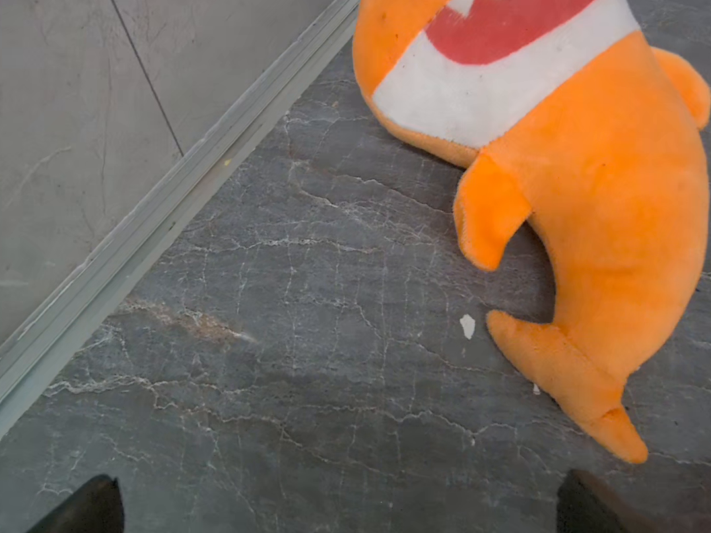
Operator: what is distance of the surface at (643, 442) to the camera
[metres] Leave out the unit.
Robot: 0.159
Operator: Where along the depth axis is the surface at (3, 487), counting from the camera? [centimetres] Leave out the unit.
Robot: 16.8
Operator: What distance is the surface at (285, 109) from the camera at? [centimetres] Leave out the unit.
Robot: 27.6
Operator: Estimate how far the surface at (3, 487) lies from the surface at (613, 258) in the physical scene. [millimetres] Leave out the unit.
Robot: 241
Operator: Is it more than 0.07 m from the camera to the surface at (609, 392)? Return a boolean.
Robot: true
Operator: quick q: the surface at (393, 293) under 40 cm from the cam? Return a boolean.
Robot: true
